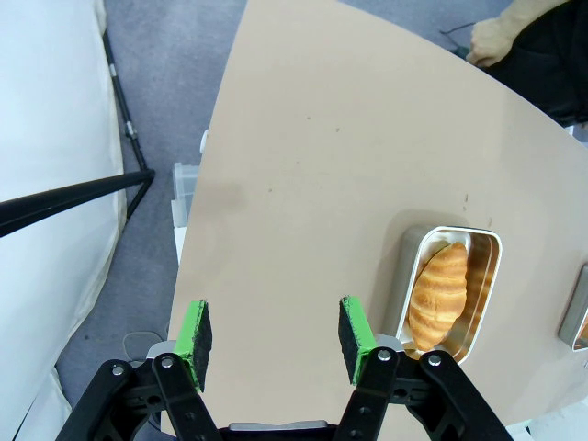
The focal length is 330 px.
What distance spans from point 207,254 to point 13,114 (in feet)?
2.34

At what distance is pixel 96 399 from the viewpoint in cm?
8.1

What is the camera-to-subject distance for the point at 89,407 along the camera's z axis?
0.08 metres

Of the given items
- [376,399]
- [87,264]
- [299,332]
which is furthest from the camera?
[87,264]

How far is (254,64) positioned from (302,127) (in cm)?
8.6

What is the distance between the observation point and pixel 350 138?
355 mm

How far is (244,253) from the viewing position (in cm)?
36.1

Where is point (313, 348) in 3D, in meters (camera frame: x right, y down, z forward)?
(0.034, 0.150, 0.395)

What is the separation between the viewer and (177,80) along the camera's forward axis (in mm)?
1273

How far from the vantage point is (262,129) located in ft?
1.11

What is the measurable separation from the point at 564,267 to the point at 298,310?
1.618 feet

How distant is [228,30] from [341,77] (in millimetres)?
1184

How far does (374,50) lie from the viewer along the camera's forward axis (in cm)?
34.1

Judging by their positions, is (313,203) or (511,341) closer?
(313,203)

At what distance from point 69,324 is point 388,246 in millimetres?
1290

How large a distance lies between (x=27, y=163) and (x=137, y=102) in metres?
0.70

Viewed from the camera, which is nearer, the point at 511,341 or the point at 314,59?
the point at 314,59

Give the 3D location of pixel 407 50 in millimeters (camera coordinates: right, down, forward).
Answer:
(146, -214, 347)

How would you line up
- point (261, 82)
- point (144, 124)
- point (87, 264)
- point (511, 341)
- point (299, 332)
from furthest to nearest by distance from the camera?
point (144, 124)
point (87, 264)
point (511, 341)
point (299, 332)
point (261, 82)

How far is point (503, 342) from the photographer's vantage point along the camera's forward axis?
451 millimetres

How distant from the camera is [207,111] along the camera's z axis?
4.295ft

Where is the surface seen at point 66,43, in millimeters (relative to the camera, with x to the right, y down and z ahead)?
(-782, -654, 869)
